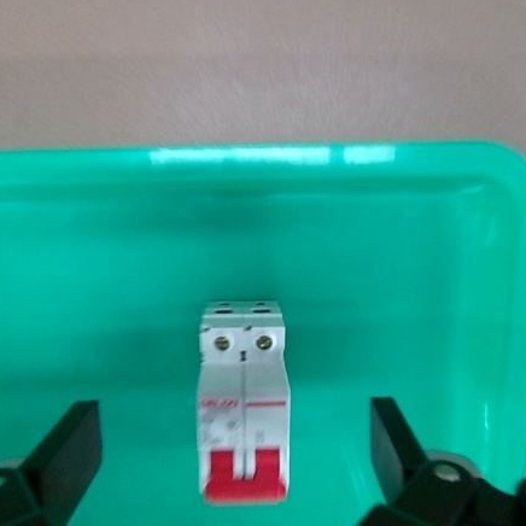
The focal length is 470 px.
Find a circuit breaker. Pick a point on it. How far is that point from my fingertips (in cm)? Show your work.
Where the fingertips would meet: pixel (234, 408), depth ≈ 16.4 cm
Circuit breaker: pixel (243, 399), depth ≈ 17.6 cm
Ahead = object depth − fingertip depth = 17.6 − 16.4 = 1.2 cm
Right of the fingertips ≈ 0.2 cm
Down from the fingertips ≈ 0.1 cm
Straight-line distance = √(ahead² + right² + down²) = √(1.2² + 0.2² + 0.1²) = 1.2 cm
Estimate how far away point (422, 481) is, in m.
0.102
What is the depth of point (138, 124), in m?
0.220
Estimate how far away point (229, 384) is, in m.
0.181
